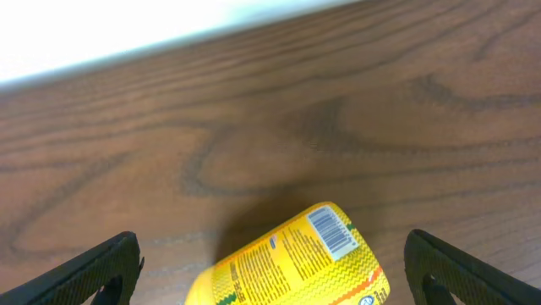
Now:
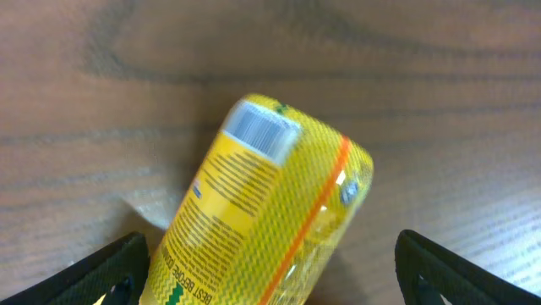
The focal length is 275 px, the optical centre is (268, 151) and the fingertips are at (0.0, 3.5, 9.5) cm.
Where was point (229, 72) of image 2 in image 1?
[275, 184]
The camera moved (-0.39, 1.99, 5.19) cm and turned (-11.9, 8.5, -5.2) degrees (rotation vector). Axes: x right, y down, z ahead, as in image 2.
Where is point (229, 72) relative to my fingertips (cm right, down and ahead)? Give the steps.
Same point in image 1: (275, 184)
Lens distortion: small
Corrected for the turn = (275, 184) rotated by (11.9, -8.5, 5.2) degrees = (234, 125)
Shift in y = 125 − 72 = 53 px
Pixels from centre = 125 − 151 = -26 px
Depth = (focal length × move down − pixels from centre × move ahead) ÷ shift = (275 × 1.99 − (-26) × 5.19) ÷ 53 = (547.25 − (-134.94)) ÷ 53 = 682.19 ÷ 53 = 12.9 cm
Right of the camera = (x − centre x) × depth ÷ focal length = (229 − 268) × 12.9 ÷ 275 = -1.8 cm
Down from the camera = (y − centre y) × depth ÷ focal length = (72 − 151) × 12.9 ÷ 275 = -3.7 cm
From the fingertips = (right, down, depth) − fingertips = (-1.8, -3.7, 12.9) − (0.0, 3.5, 9.5) = (-1.8, -7.2, 3.4) cm
Is that point where the fingertips would close? no
